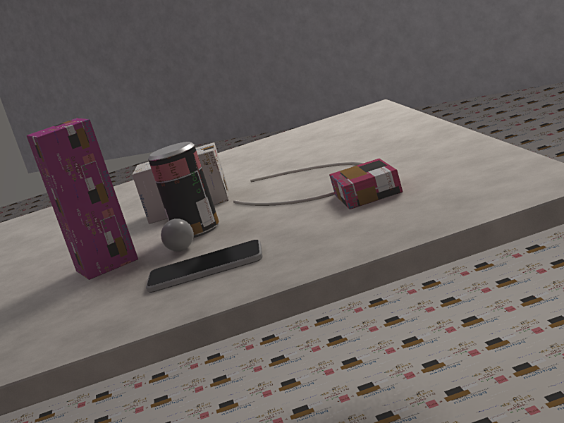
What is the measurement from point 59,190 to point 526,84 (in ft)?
12.339

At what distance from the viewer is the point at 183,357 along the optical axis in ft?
8.432

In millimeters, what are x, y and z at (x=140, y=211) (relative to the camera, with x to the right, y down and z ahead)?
(-231, 1, 1535)

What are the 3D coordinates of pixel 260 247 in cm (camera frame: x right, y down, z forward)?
(-2.6, 4.3, 112.5)

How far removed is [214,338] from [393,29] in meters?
4.085

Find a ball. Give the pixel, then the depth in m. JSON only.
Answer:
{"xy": [177, 235], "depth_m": 1.215}

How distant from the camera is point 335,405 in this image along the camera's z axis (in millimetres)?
2050

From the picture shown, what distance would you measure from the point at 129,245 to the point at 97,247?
0.043 m

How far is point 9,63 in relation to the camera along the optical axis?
6417 mm

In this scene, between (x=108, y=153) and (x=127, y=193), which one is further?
(x=108, y=153)

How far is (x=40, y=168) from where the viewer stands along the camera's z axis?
1.239 meters

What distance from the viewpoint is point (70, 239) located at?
124.2 centimetres

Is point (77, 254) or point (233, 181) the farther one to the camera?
point (233, 181)

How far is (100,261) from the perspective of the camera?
1236mm

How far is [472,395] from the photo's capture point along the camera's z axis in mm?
1924

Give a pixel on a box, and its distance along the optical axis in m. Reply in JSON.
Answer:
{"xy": [82, 197], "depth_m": 1.216}

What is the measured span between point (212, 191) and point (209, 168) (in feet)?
0.115

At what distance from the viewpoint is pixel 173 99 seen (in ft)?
19.010

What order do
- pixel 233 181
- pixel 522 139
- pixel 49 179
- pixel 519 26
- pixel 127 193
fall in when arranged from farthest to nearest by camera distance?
pixel 519 26, pixel 522 139, pixel 127 193, pixel 233 181, pixel 49 179
